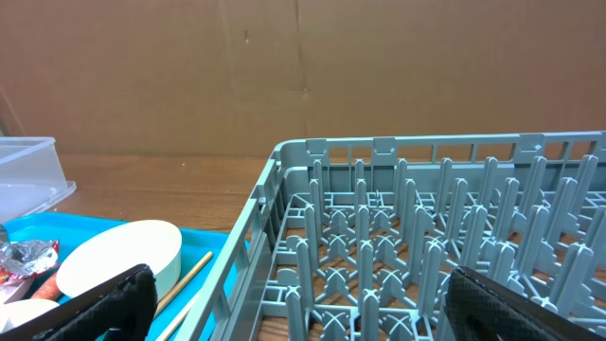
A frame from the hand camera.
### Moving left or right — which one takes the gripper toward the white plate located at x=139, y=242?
left

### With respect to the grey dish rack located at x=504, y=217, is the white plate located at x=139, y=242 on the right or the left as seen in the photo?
left

